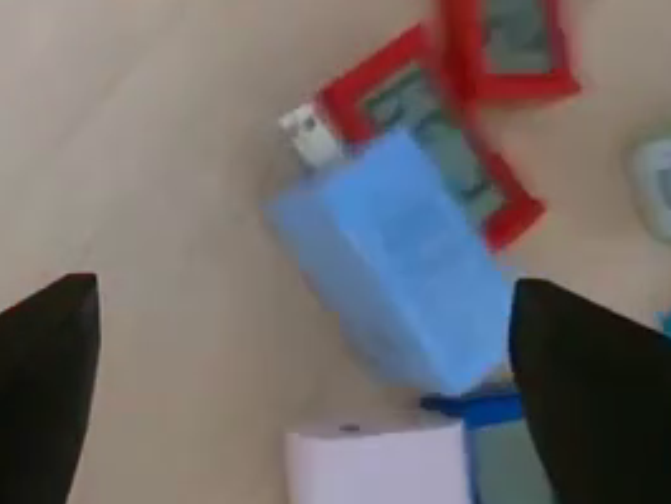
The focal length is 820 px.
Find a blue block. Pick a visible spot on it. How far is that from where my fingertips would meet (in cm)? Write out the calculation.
Where the fingertips would meet: at (301, 312), depth ≈ 11.0 cm
Blue block: at (398, 249), depth ≈ 17.6 cm
Ahead = object depth − fingertip depth = 17.6 − 11.0 = 6.6 cm
Right of the fingertips ≈ 2.7 cm
Down from the fingertips ≈ -0.2 cm
Total distance = √(ahead² + right² + down²) = √(6.6² + 2.7² + (-0.2)²) = 7.1 cm
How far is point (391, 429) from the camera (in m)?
0.195
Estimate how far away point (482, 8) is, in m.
0.225
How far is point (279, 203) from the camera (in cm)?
20.2
